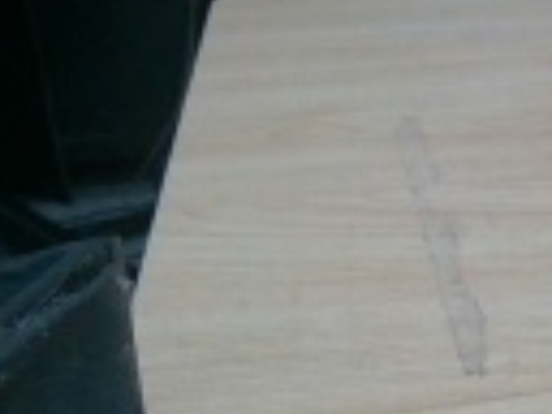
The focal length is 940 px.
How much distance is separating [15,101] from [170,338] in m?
1.26

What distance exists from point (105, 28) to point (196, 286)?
1195mm

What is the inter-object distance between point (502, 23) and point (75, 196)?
1.17 metres

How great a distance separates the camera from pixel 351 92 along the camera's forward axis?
1.334ft

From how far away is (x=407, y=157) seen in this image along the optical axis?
1.157ft

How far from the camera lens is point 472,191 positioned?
324 millimetres

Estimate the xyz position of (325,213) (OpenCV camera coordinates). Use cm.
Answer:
(1.8, 0.2, 32.6)

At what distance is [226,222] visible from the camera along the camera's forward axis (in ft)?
1.08

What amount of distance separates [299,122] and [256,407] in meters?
0.17

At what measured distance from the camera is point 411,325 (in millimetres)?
266

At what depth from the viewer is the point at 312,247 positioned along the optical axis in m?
0.31

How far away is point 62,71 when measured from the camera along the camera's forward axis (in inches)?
57.91

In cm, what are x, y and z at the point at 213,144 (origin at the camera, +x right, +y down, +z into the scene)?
(-2.2, -2.4, 38.1)

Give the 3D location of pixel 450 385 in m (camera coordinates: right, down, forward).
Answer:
(0.045, 0.047, 0.241)

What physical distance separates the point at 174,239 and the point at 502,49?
19.5 centimetres

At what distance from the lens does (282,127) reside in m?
0.39

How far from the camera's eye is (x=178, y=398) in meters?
0.26
